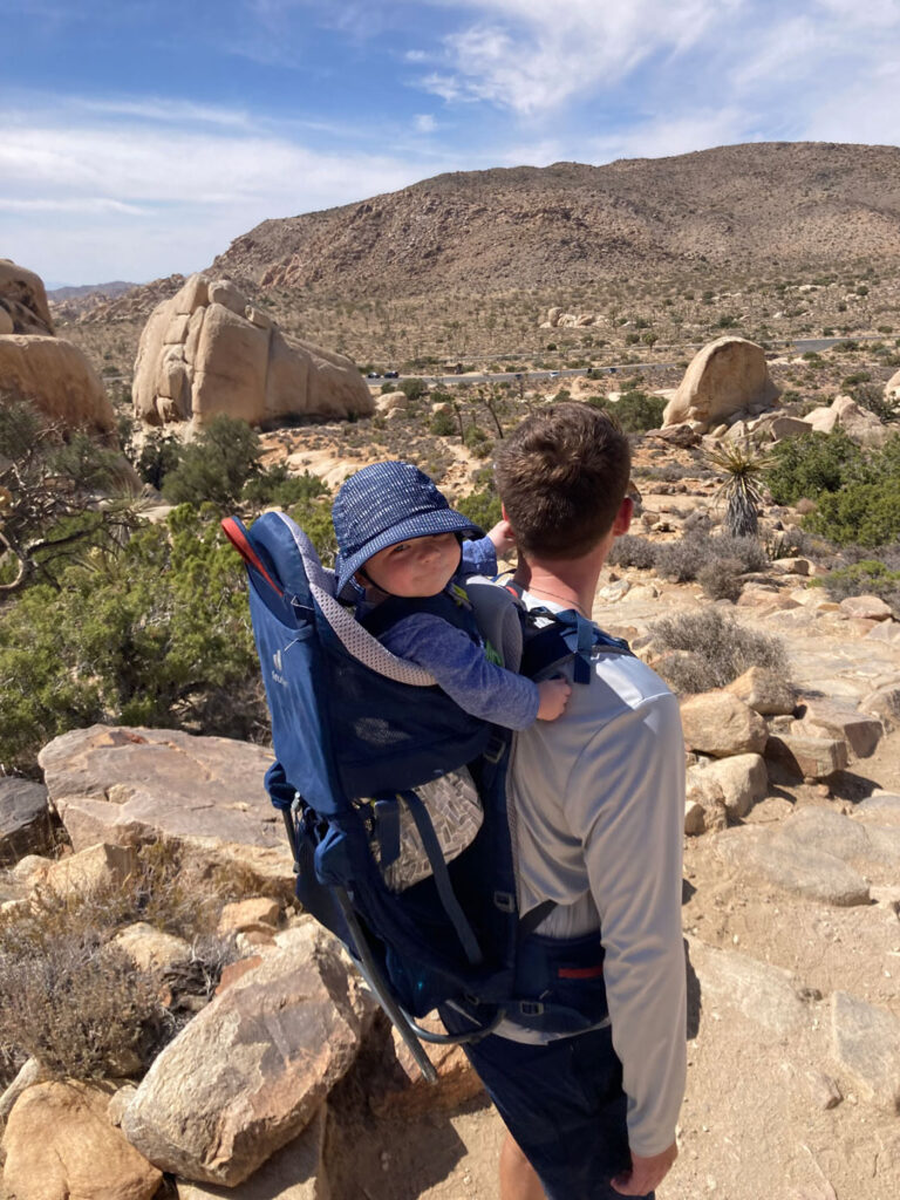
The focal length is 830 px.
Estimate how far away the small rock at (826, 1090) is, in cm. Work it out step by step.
Opposite edges: (812, 1070), (833, 1109)
Actual size ≈ 15.1 cm
Apparent size = √((833 − 812)² + (1109 − 1070)²) = 44 px
Distance from the camera = focal length × actual size / apparent size = 830 × 15.1 / 44 = 284.8 cm
